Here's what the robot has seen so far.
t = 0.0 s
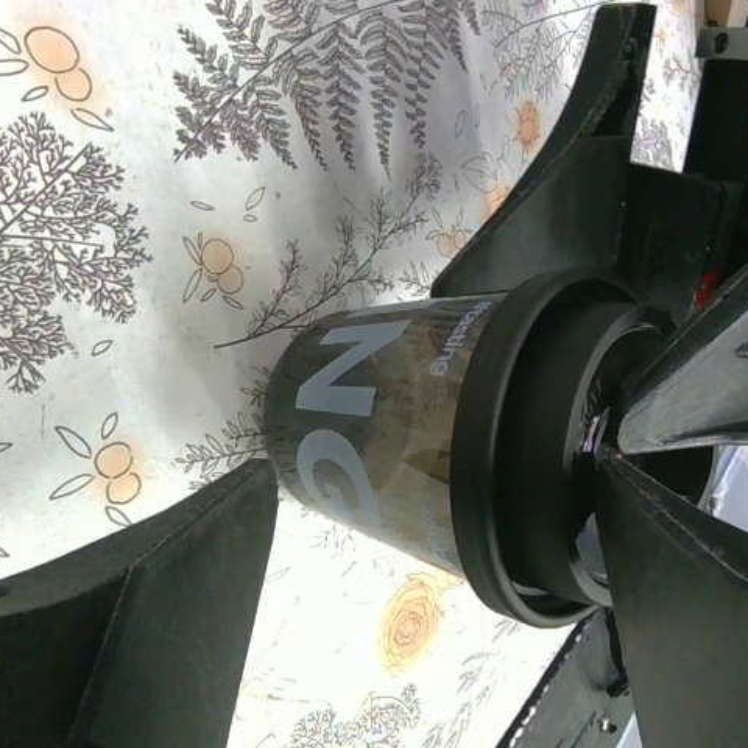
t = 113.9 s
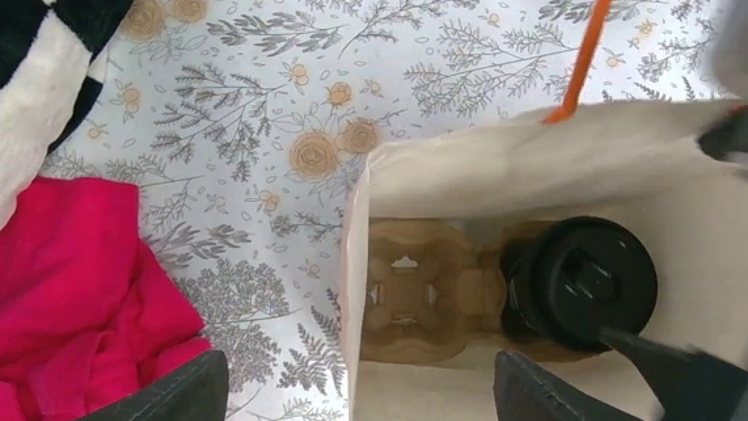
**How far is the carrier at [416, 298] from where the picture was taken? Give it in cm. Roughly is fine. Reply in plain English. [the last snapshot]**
I'd say 46 centimetres.

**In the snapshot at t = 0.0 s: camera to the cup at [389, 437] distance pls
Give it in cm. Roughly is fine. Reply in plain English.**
Maybe 15 centimetres.

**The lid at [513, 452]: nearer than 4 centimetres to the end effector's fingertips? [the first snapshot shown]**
Yes.

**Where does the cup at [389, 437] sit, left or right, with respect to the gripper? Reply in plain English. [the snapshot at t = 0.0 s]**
left

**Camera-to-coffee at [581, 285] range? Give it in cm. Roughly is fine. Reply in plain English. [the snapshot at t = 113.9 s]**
35 centimetres, roughly.

